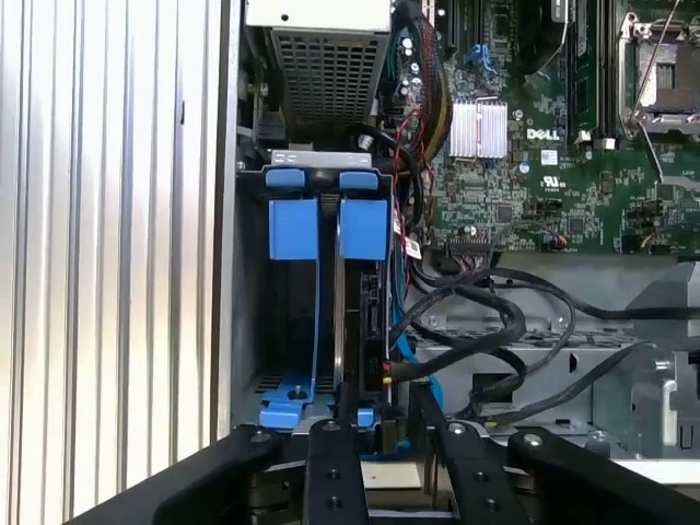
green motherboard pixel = (x=525, y=186)
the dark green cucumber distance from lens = dark green cucumber not found
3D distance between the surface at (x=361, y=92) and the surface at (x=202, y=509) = 22 cm
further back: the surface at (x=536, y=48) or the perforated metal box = the surface at (x=536, y=48)
